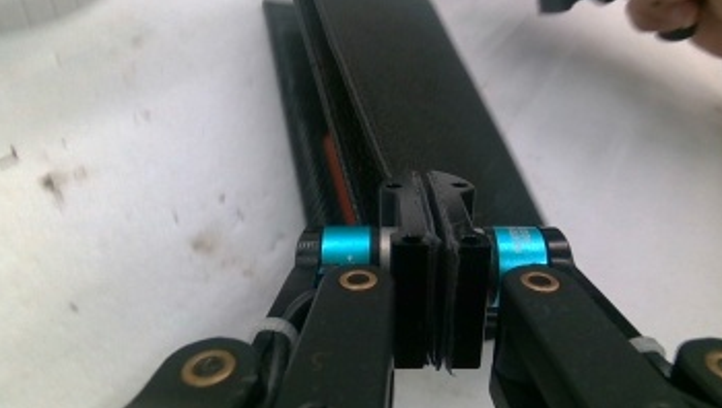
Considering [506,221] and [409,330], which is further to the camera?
[506,221]

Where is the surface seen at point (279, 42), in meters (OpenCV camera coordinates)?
(-0.038, -0.077, 0.214)

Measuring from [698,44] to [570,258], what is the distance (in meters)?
0.273

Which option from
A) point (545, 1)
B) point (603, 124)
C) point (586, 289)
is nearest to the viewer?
point (586, 289)

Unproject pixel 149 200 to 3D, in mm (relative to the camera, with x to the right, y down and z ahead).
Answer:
(-71, -1, 154)

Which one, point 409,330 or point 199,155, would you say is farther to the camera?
point 199,155

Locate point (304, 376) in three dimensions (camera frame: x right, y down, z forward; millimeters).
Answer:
(-7, 21, 55)

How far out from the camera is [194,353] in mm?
62

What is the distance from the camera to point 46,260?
13.4 centimetres

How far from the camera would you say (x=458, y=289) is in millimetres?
82

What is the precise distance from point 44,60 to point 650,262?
274 mm

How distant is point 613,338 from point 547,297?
12 millimetres

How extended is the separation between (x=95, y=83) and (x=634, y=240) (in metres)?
0.248

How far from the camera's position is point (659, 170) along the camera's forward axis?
0.255 m

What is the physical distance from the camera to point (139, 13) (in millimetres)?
203

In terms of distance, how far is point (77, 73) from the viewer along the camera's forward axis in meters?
0.175

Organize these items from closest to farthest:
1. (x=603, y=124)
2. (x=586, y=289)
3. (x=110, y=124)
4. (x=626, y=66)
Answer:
1. (x=586, y=289)
2. (x=110, y=124)
3. (x=603, y=124)
4. (x=626, y=66)

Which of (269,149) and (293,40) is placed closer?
(269,149)

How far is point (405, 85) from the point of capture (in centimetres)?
19.8

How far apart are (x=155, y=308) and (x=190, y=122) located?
0.247 feet

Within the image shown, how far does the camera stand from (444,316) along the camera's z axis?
0.285 feet

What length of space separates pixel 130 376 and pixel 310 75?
5.50 inches

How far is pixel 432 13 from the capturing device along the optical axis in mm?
260
